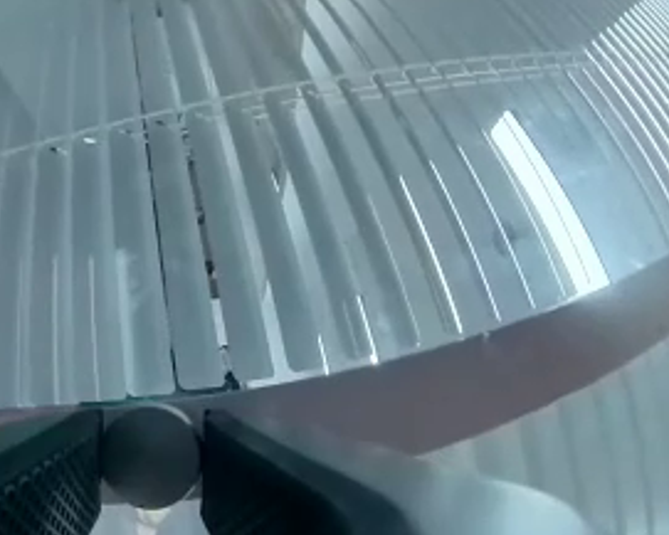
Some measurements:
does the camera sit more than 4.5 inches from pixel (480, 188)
Yep.

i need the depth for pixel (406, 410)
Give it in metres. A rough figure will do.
0.13 metres from the camera.

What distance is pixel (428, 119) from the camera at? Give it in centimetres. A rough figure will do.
Its depth is about 22 centimetres.

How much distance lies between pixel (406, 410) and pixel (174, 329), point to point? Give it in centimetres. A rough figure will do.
Approximately 9 centimetres.

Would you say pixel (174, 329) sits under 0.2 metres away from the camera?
Yep.

